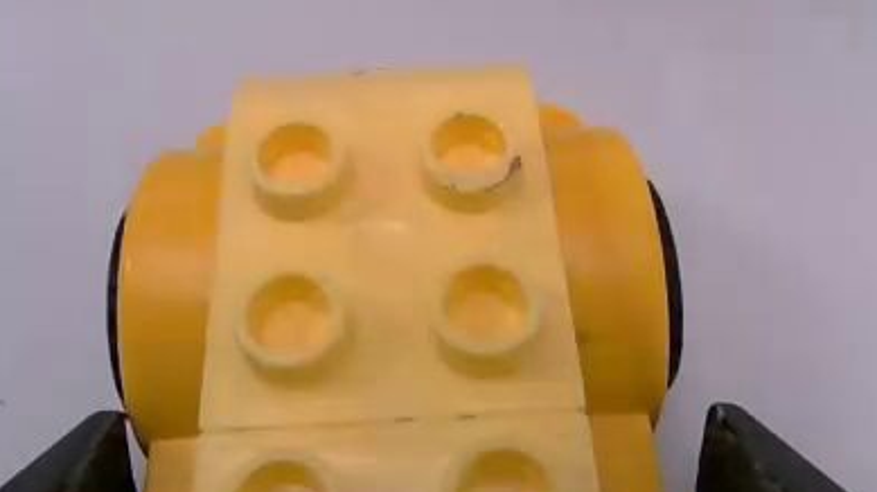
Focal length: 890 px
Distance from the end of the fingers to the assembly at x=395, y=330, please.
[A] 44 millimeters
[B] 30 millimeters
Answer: B
